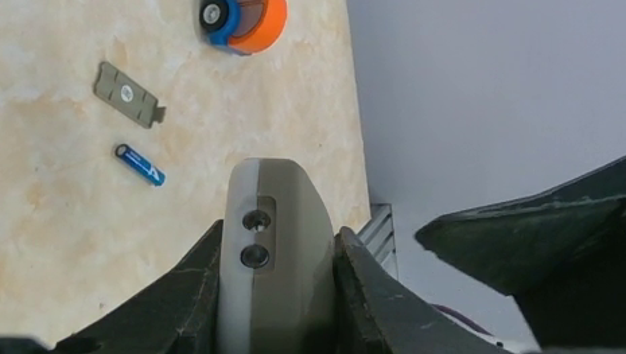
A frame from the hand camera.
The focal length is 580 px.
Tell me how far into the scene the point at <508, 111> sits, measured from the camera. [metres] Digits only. 0.770
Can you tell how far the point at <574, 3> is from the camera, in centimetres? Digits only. 70.1
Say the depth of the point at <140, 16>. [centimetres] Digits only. 39.6
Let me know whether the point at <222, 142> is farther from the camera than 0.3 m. yes
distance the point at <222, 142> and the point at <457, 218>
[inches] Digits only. 13.1
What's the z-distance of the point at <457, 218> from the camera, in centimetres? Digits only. 18.4
